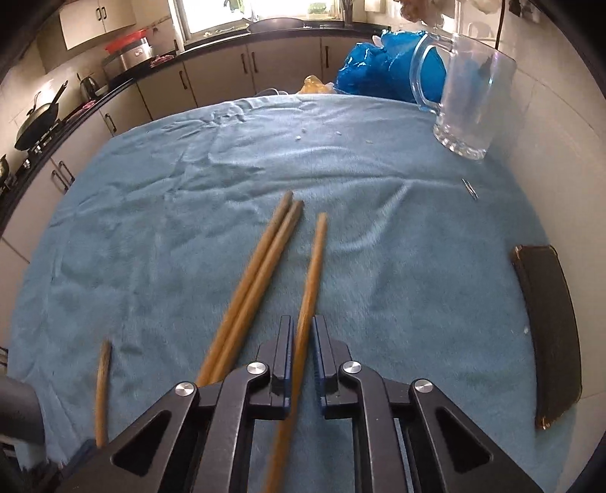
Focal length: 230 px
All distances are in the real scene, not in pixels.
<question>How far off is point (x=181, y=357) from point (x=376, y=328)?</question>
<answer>4.7 inches.</answer>
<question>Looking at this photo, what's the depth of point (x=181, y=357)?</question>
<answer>4.8 inches.</answer>
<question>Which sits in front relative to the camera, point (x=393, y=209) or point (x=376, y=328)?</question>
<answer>Point (x=376, y=328).</answer>
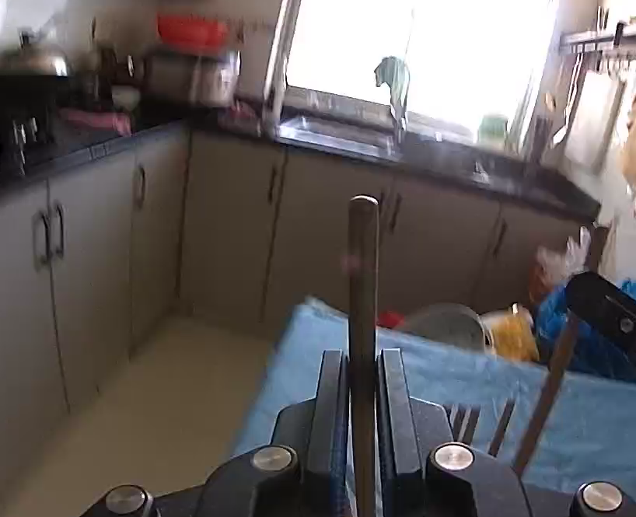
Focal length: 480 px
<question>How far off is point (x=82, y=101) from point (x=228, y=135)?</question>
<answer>21.9 inches.</answer>
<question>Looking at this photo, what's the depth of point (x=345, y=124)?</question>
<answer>78.8 inches.</answer>
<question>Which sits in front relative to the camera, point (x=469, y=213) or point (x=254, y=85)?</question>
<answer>Point (x=469, y=213).</answer>
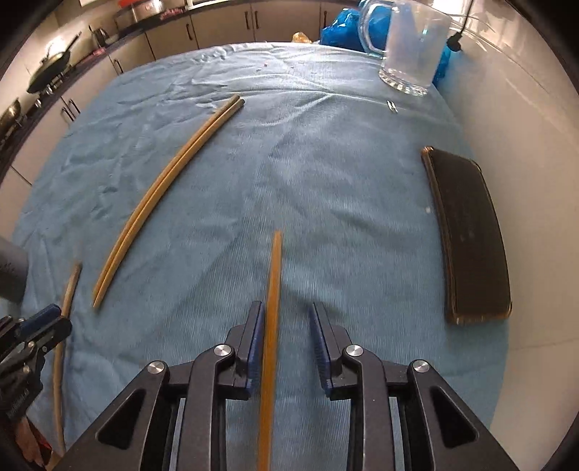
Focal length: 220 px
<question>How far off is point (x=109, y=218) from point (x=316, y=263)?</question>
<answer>7.2 inches.</answer>
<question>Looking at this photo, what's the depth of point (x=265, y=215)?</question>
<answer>5.9 inches.</answer>
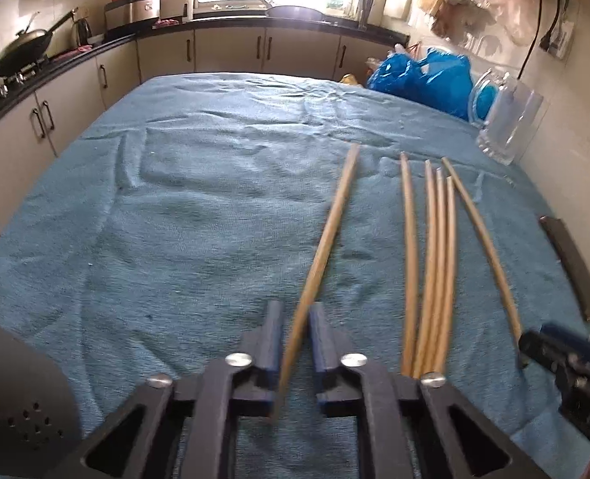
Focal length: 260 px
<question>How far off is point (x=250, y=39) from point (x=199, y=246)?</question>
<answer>51.6 inches.</answer>
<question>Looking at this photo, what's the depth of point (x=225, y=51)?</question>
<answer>40.5 inches.</answer>
